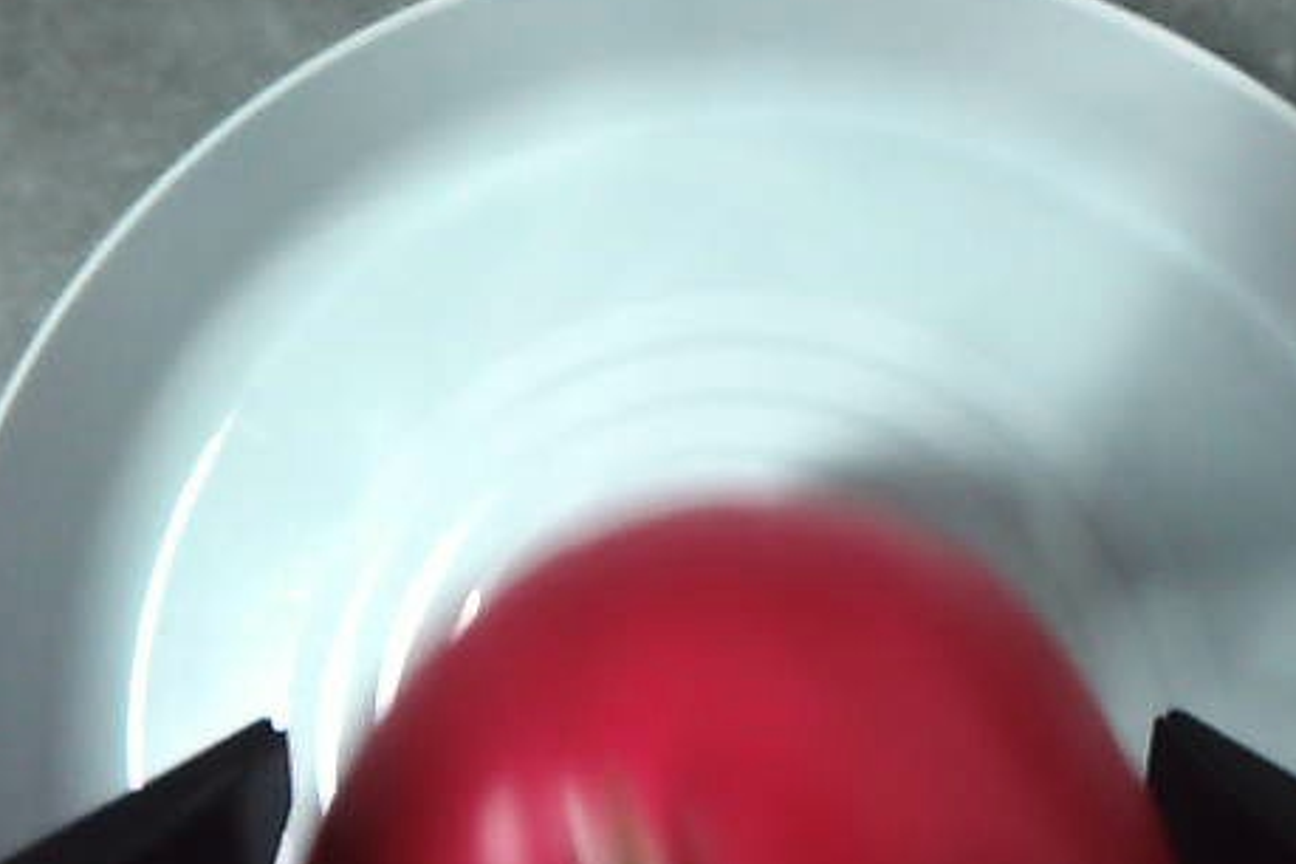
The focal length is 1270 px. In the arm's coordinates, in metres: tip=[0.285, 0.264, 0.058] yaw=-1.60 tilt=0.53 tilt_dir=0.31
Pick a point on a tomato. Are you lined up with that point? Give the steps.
Tomato: pixel (752, 823)
Where the gripper would land: (727, 756)
Gap right in the picture: about 0.008 m
Gap up in the picture: about 0.000 m
Picture right, in the arm's axes = (cos(yaw), sin(yaw)) = (cos(-1.60), sin(-1.60)) = (-0.029, -1.000)
Picture up, in the arm's axes = (-sin(yaw), cos(yaw)) = (1.000, -0.029)
Move = gap right * picture right + gap up * picture up = 0.008 * (-0.029, -1.000) + 0.000 * (1.000, -0.029) = (0.000, -0.008) m
Target = tip + move = (0.285, 0.264) + (0.000, -0.008) = (0.285, 0.256) m
Length of the move = sqrt(0.000^2 + (-0.008)^2) = 0.008 m
Lined up (within 0.02 m)? 0.008 < 0.02, so yes
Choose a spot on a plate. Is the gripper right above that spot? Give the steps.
Plate: pixel (724, 199)
Where the gripper would land: (727, 756)
Gap right in the picture: about -0.005 m
Gap up in the picture: about 0.063 m
Picture right, in the arm's axes = (cos(yaw), sin(yaw)) = (cos(-1.60), sin(-1.60)) = (-0.029, -1.000)
Picture up, in the arm's axes = (-sin(yaw), cos(yaw)) = (1.000, -0.029)
Move = gap right * picture right + gap up * picture up = -0.005 * (-0.029, -1.000) + 0.063 * (1.000, -0.029) = (0.063, 0.003) m
Target = tip + move = (0.285, 0.264) + (0.063, 0.003) = (0.348, 0.267) m
Length of the move = sqrt(0.063^2 + 0.003^2) = 0.063 m
Lined up (within 0.02 m)? 0.063 >= 0.02, so no
